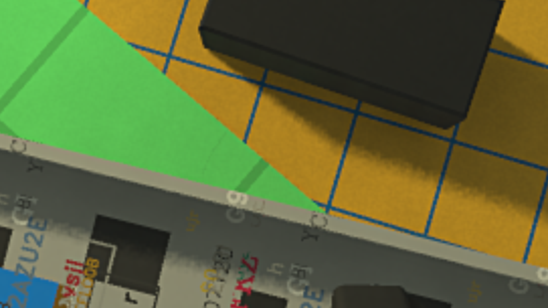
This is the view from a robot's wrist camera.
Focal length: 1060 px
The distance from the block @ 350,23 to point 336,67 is 1 centimeter.
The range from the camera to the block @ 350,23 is 21 centimeters.
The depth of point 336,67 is 21 centimeters.
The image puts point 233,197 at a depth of 21 centimeters.
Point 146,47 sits 24 centimeters from the camera.
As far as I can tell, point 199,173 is 23 centimeters from the camera.
